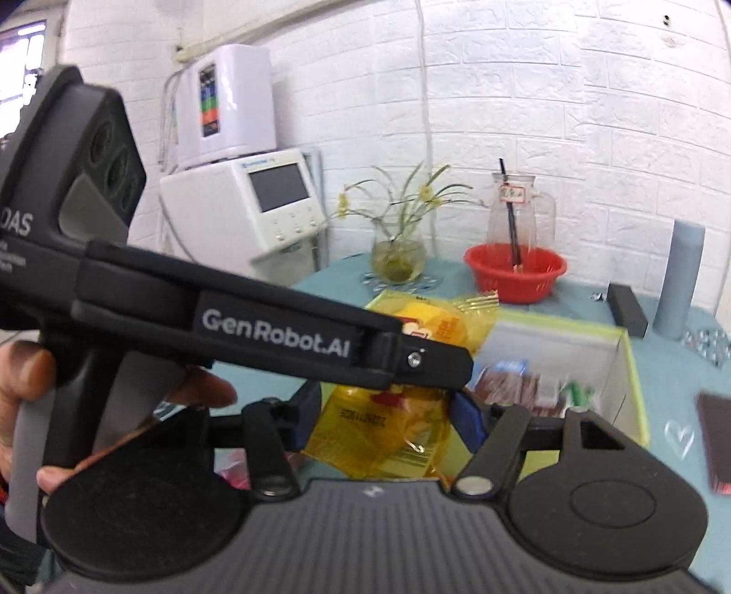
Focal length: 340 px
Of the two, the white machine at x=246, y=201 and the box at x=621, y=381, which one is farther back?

The white machine

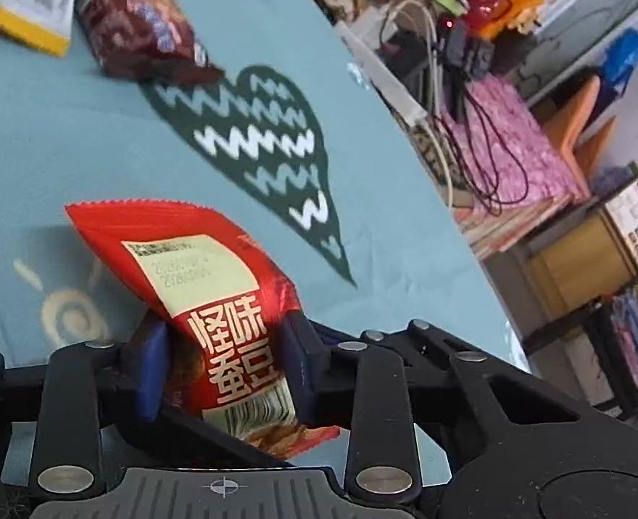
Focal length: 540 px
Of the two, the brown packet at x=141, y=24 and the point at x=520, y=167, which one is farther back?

The point at x=520, y=167

